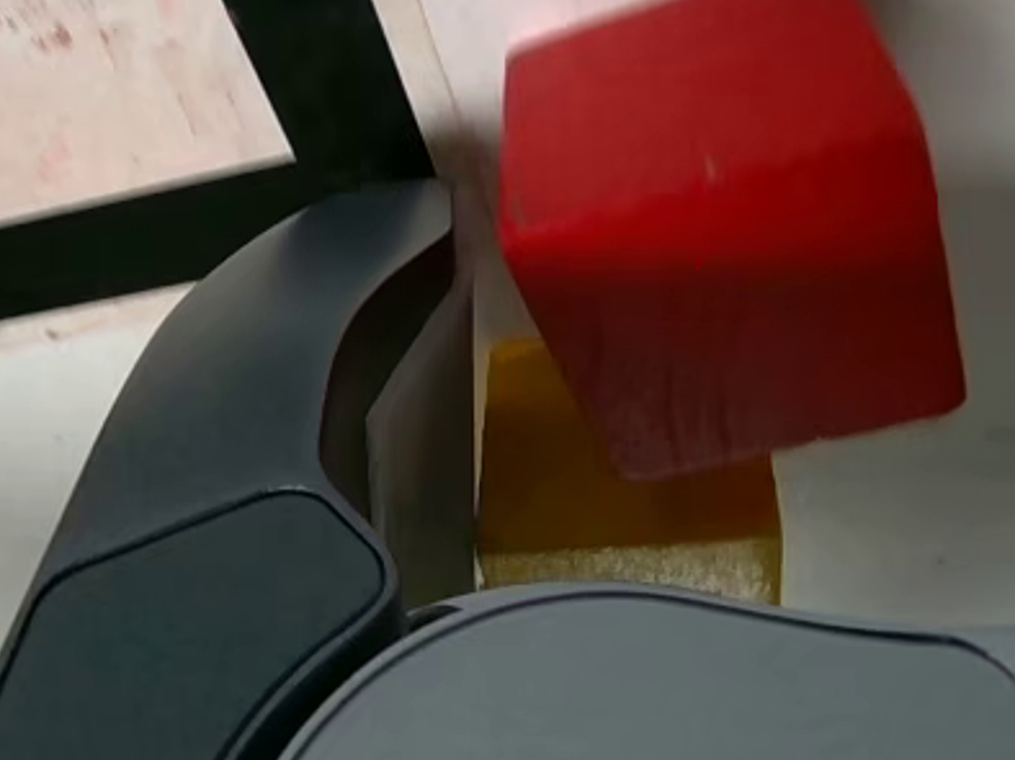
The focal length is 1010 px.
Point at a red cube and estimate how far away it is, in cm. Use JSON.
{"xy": [720, 228], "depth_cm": 9.8}
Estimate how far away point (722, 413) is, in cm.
11.2
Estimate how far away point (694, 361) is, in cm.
10.9
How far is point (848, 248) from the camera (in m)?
0.099
